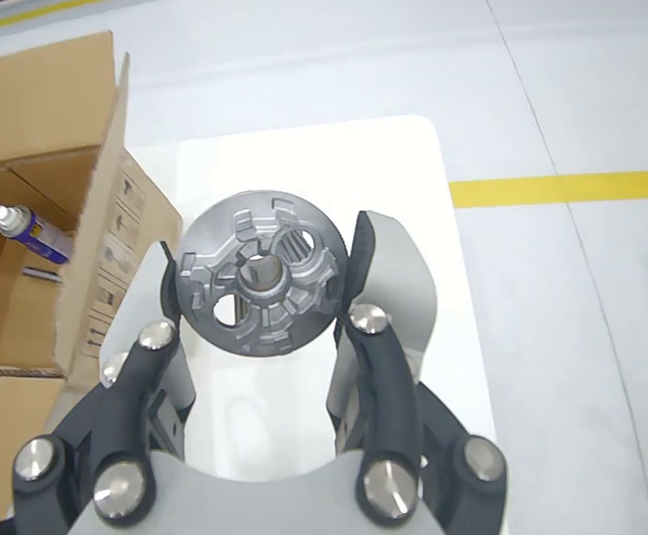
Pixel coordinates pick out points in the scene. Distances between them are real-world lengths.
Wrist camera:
The distance of the point at <286, 63> from the point at <501, 209> is about 3.3 feet.
The point at <353, 32> lies at roughly 4.9 feet from the camera.
Between the point at <362, 33> and the point at <501, 209>, the nearer to the camera turns out to be the point at <501, 209>.
